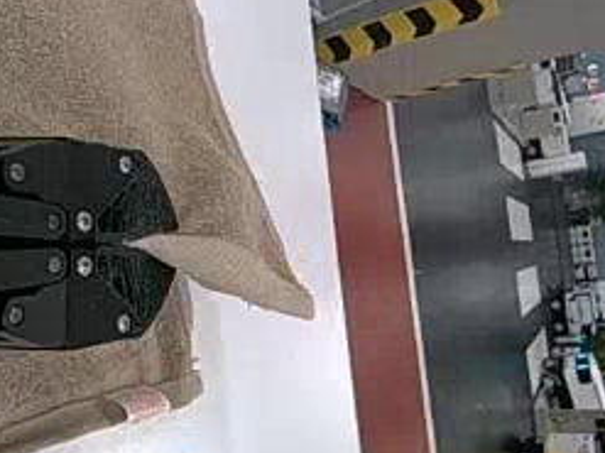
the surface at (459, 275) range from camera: 158.1in
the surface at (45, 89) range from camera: 11.0in
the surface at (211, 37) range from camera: 16.0in
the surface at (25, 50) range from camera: 10.8in
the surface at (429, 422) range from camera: 121.3in
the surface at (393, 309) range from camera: 112.1in
